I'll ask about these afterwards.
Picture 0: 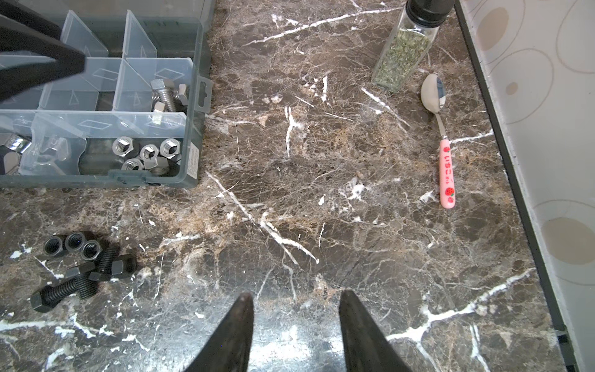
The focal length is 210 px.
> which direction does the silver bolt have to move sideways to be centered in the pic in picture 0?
Right.
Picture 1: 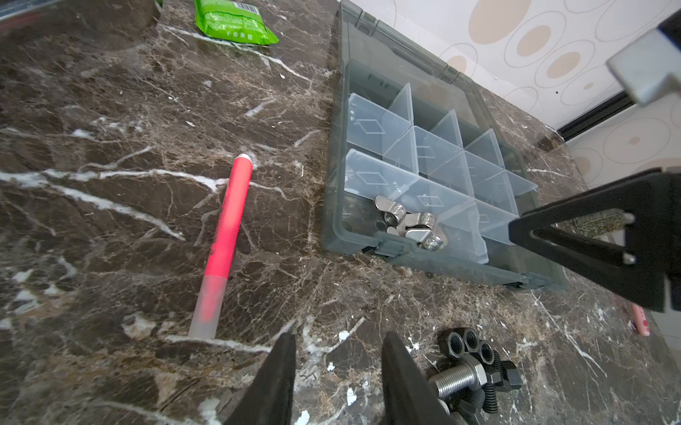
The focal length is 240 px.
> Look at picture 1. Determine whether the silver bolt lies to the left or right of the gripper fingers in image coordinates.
Right.
